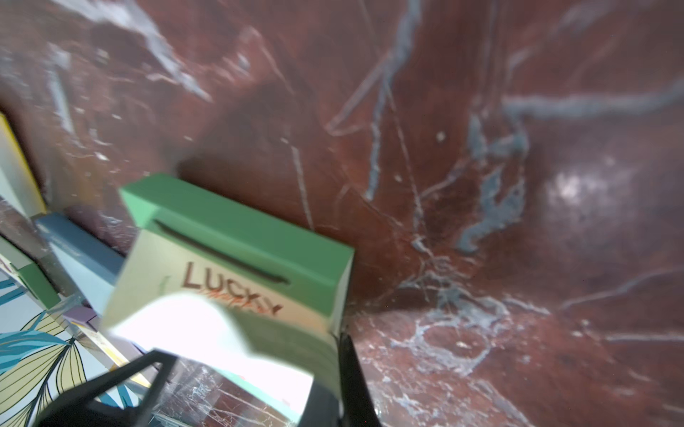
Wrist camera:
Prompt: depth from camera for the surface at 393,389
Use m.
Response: From where the picture was taken, the surface at 393,389 is about 0.122 m away.

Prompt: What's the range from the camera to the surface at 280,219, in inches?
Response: From where the picture was taken, the surface at 280,219 is about 3.8 in away.

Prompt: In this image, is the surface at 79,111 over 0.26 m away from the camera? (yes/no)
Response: no

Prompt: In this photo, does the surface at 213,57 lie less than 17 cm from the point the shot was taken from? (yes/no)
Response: yes

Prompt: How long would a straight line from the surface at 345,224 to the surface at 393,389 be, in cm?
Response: Taking depth into account, the surface at 345,224 and the surface at 393,389 are 9.2 cm apart.

